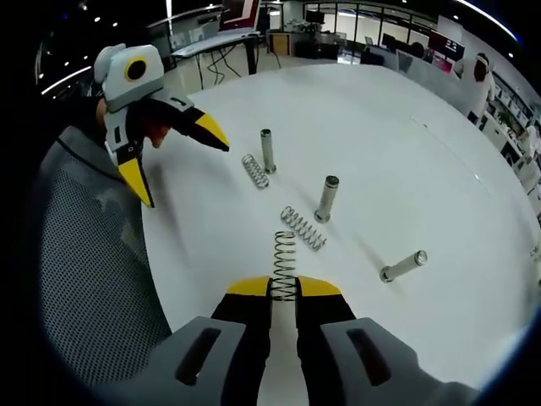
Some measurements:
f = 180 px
Comparing the point at <361, 313> and the point at <308, 67>, the more distant object is the point at <308, 67>.
The scene depth at the point at <310, 216> is 7.3 inches.
Out of the point at <355, 153> and the point at <150, 238>, the one further from the camera is the point at <355, 153>.
The point at <397, 187> and the point at <369, 290> differ in depth, and the closer of them is the point at <369, 290>.
Measured point to point, the point at <150, 238> and the point at <308, 67> are 28.4 inches apart.
